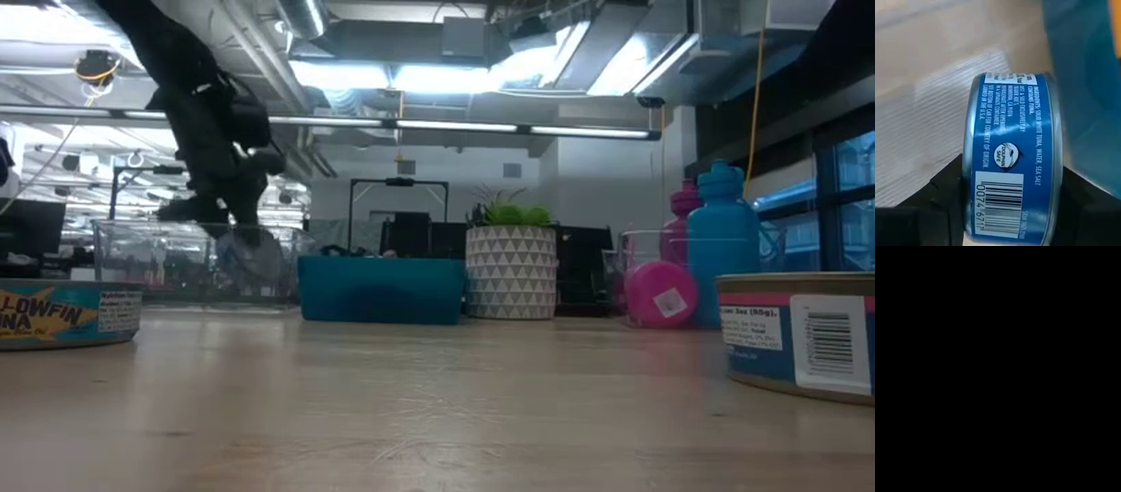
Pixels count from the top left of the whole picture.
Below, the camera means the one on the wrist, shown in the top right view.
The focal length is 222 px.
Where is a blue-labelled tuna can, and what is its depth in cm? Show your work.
Pixel: (1014, 137)
Edge pixels: (962, 159), (1061, 159)
Span in pixels = 1061 − 962 = 99 px
Real span ≈ 3.3 cm
Depth = focal length × real span / span in pixels = 222 × 3.3 / 99 = 7.4 cm
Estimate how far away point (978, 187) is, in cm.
7.3
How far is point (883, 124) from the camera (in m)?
0.172
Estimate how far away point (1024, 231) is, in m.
0.076
